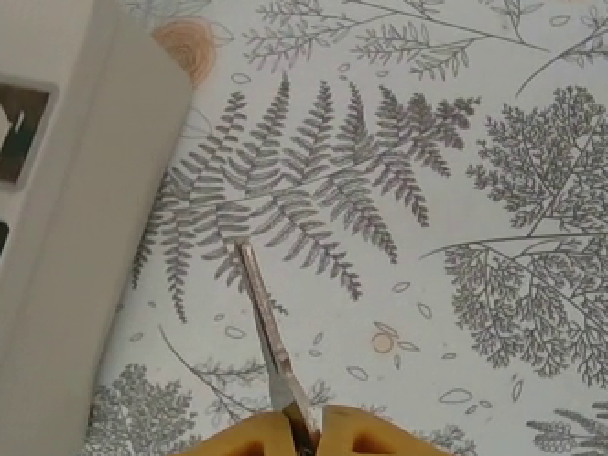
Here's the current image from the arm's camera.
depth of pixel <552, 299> Around 25.5 centimetres.
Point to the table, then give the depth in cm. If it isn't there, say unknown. <594, 118>, 26.5 centimetres
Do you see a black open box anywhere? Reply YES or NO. NO.
